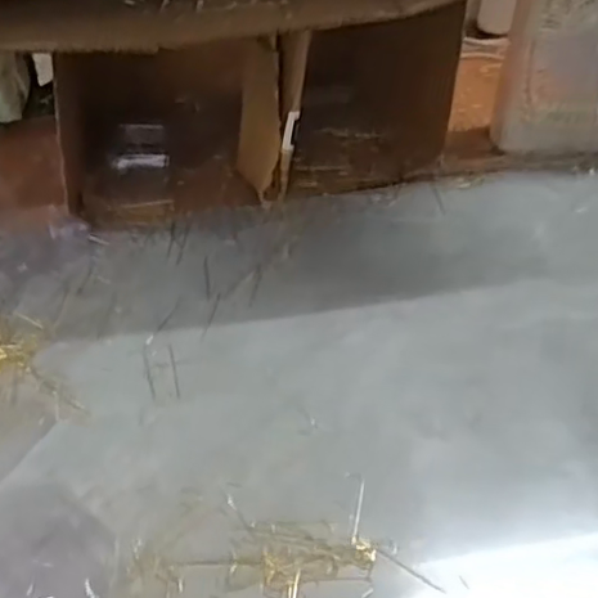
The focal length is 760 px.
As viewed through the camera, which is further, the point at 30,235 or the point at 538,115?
the point at 538,115

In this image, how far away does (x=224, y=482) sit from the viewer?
0.48 metres

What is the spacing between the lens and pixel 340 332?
0.59 meters

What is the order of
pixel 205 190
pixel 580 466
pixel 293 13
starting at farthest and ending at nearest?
1. pixel 205 190
2. pixel 293 13
3. pixel 580 466

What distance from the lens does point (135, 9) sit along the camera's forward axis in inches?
22.74

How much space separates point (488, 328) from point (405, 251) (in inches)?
4.27

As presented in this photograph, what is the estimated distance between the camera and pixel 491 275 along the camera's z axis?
0.65 metres

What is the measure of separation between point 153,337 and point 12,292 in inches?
5.44

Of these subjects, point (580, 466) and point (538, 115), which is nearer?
point (580, 466)

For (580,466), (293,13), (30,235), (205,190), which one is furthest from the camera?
(205,190)

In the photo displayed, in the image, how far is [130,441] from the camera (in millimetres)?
507

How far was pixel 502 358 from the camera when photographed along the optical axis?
573mm

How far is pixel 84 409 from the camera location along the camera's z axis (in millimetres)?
527

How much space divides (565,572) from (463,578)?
57mm

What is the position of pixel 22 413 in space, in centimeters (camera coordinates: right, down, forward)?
(-20.1, 8.3, 52.2)

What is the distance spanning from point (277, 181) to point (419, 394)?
27.1 cm

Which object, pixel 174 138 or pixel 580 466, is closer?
pixel 580 466

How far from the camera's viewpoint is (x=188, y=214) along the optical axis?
2.369 ft

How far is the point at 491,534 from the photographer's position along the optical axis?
46.4cm

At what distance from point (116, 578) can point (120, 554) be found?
1.6cm

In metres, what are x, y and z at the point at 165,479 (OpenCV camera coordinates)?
(-0.089, 0.119, 0.485)

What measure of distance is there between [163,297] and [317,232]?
153mm

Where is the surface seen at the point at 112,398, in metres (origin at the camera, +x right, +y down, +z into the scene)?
(-0.137, 0.073, 0.537)
